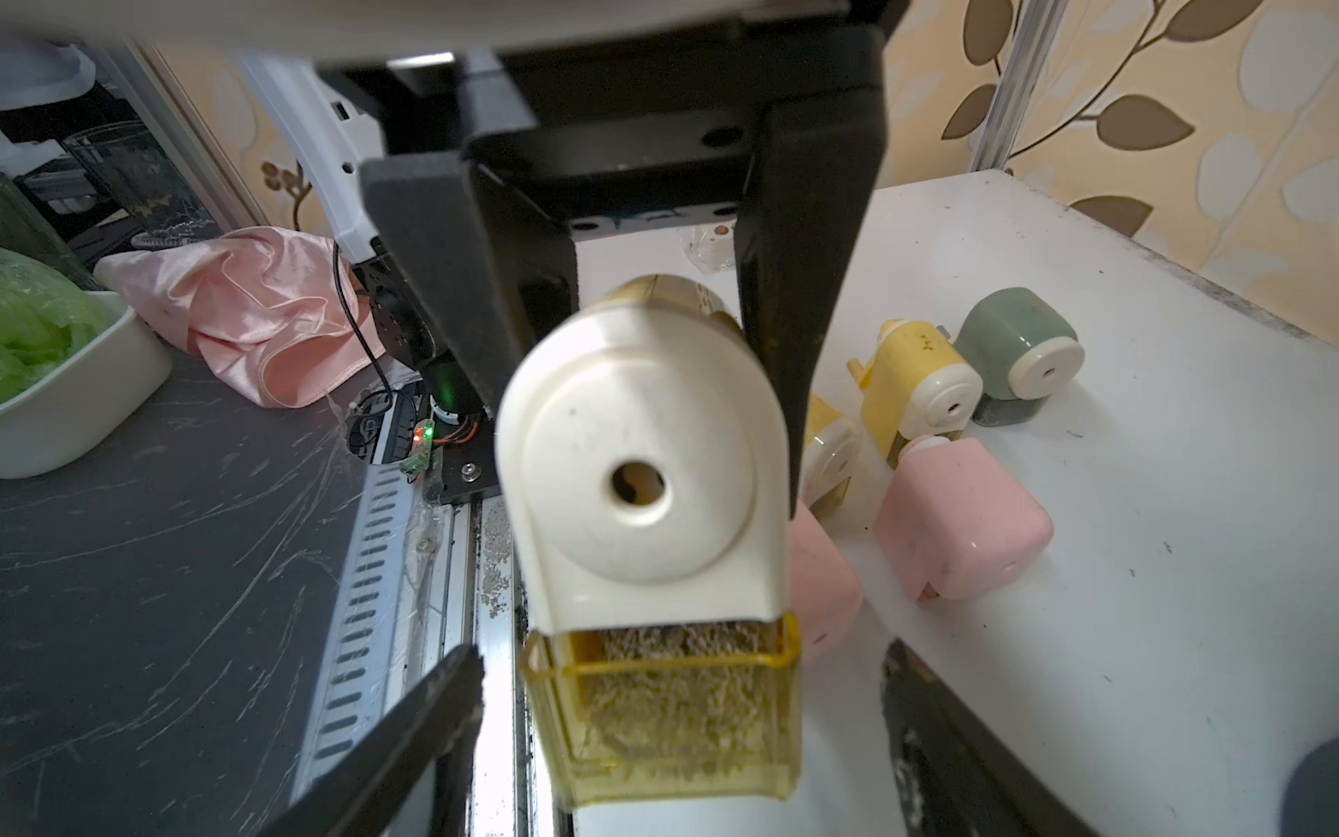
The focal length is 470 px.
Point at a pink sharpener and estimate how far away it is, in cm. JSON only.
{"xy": [964, 527], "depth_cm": 23.4}
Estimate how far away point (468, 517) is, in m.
0.34
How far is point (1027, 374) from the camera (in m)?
0.33
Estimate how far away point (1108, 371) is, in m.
0.41
